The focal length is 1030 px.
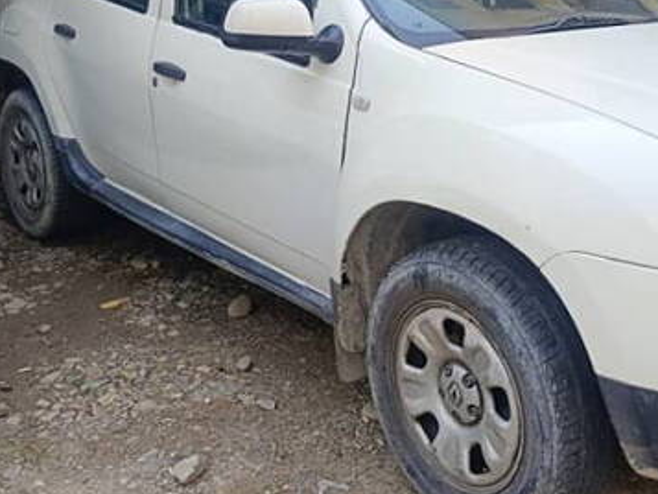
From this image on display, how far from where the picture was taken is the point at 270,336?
13.1 feet

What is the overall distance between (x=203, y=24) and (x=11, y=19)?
64.3 inches

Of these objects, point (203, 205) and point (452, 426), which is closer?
point (452, 426)

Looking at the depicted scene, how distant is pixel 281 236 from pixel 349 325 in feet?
1.33

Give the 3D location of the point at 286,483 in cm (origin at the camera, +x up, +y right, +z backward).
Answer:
(-69, -12, -309)

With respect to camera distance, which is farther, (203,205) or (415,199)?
(203,205)

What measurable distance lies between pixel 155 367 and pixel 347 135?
133cm

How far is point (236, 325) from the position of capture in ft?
13.4

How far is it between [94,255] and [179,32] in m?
1.54

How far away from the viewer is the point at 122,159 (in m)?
4.13

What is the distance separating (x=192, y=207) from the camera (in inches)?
148

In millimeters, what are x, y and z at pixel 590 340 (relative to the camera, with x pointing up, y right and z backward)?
(-211, 590, -2291)

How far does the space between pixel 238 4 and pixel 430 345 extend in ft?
3.60

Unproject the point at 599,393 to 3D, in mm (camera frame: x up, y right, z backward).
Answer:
(-347, 641, -2411)

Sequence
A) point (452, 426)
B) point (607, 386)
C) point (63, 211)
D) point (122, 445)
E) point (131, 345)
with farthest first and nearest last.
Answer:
point (63, 211) → point (131, 345) → point (122, 445) → point (452, 426) → point (607, 386)

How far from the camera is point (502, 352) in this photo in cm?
250

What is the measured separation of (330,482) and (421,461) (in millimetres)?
351

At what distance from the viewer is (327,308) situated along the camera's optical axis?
317cm

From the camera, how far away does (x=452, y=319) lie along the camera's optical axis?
2.67m

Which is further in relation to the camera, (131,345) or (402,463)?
(131,345)

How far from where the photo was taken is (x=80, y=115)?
436 centimetres

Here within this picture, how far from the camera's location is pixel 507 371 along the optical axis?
8.20 ft

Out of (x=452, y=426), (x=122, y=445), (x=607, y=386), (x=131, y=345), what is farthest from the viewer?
(x=131, y=345)
